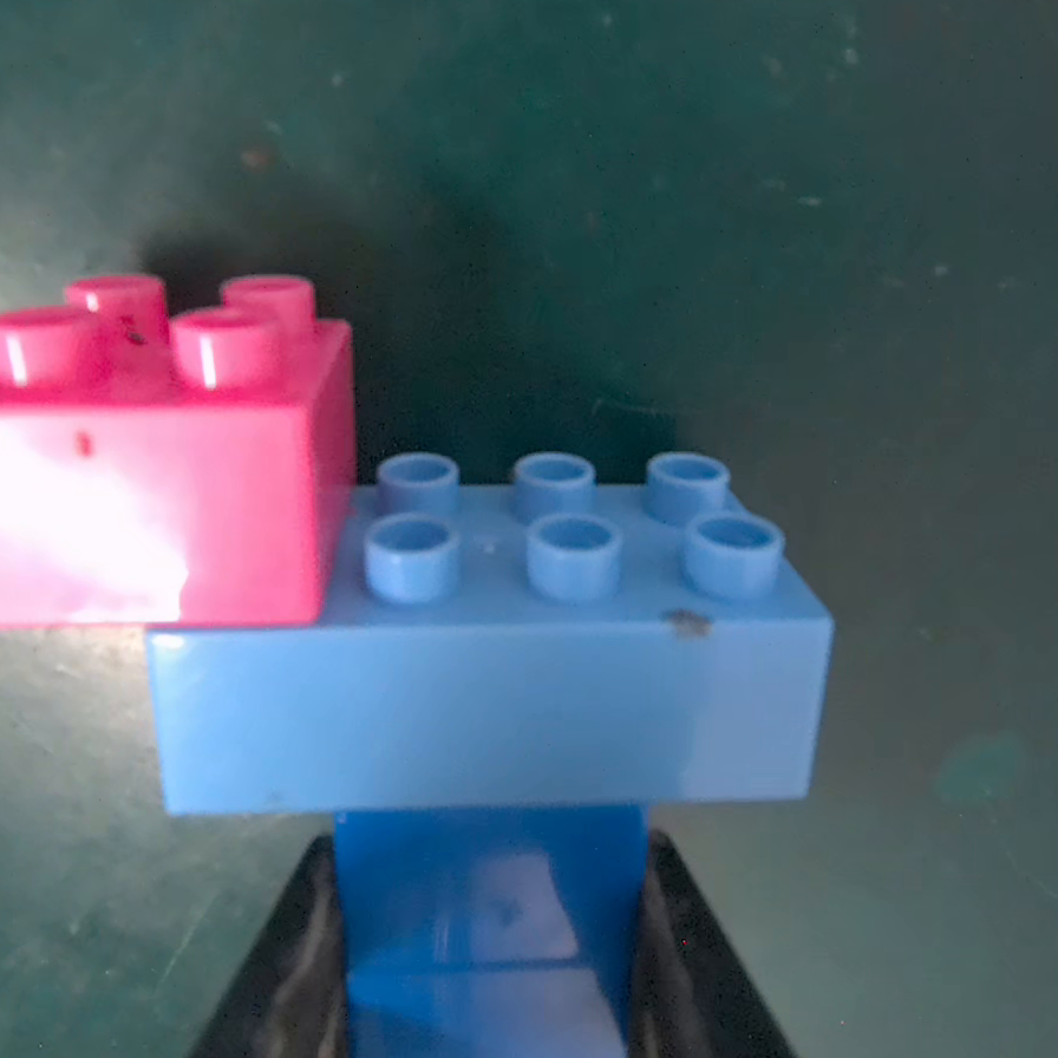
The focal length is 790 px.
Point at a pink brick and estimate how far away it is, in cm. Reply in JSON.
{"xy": [138, 458], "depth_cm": 6.6}
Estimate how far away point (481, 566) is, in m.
0.08
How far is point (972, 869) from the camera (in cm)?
13.1
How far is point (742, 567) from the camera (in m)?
0.07
